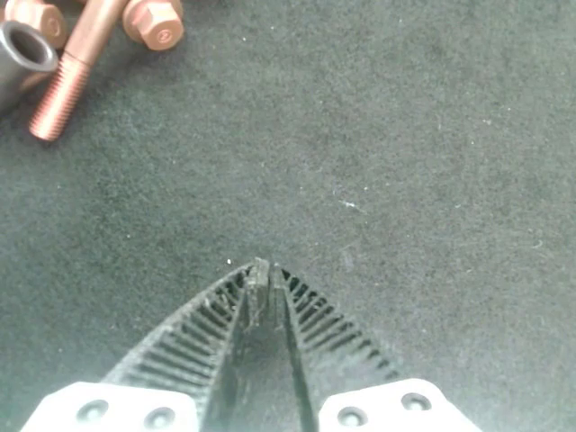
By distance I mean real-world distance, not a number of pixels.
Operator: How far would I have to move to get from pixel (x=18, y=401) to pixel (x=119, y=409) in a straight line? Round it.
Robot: 10 centimetres
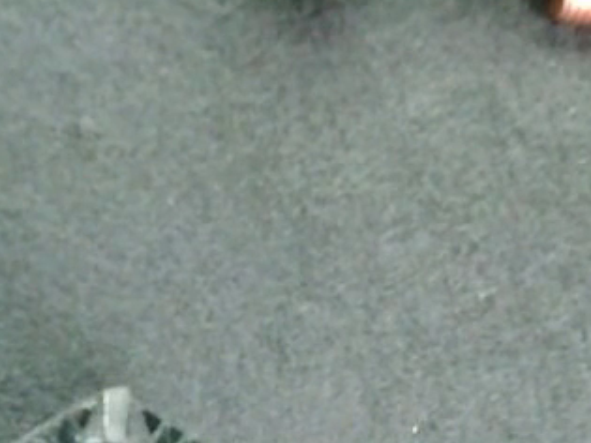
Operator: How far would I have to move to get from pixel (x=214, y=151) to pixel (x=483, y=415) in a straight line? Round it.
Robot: 7 centimetres
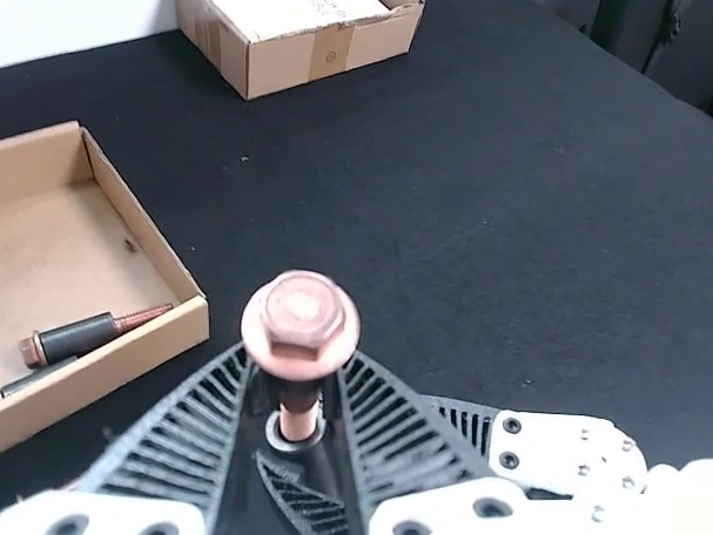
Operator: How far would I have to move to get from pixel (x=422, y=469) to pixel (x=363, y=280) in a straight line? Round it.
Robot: 28 centimetres
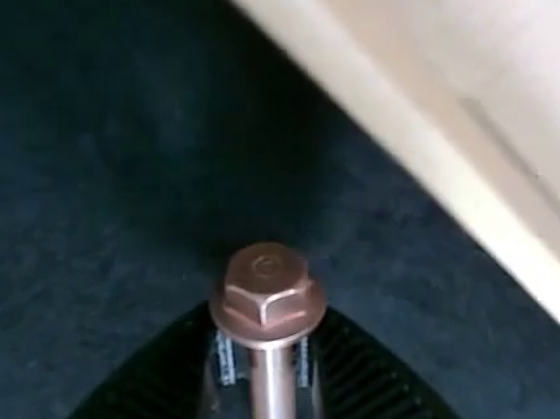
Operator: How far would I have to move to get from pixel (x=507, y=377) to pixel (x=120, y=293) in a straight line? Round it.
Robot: 10 centimetres
